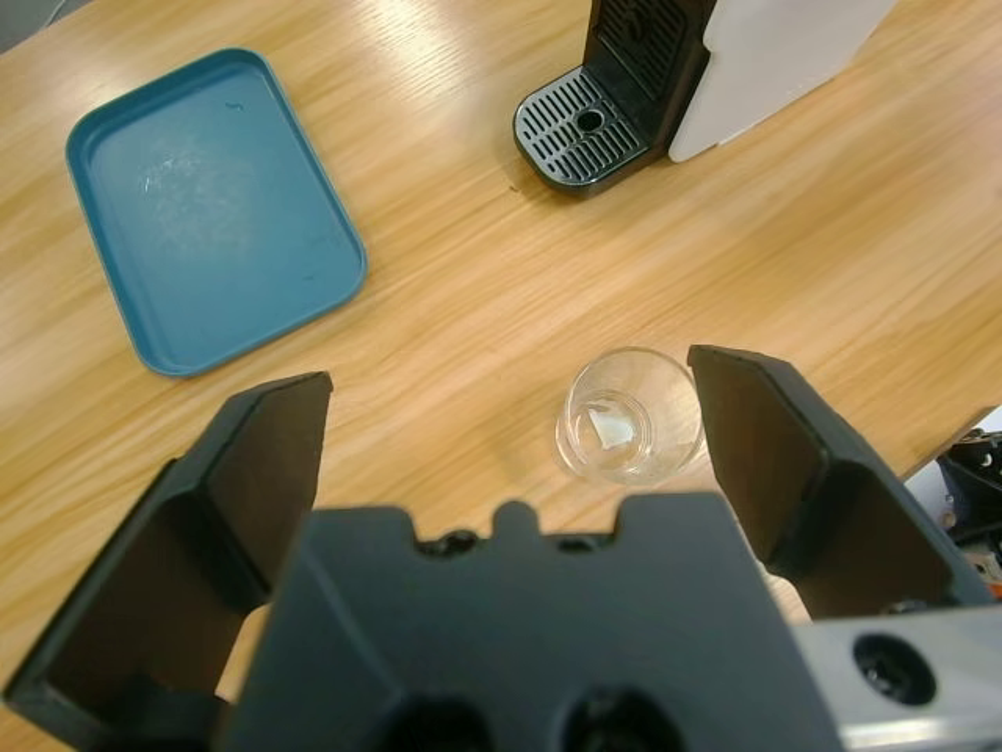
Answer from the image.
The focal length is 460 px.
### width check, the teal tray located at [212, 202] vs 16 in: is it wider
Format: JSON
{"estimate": false}

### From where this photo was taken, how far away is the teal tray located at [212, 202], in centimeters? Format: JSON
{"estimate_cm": 34.7}

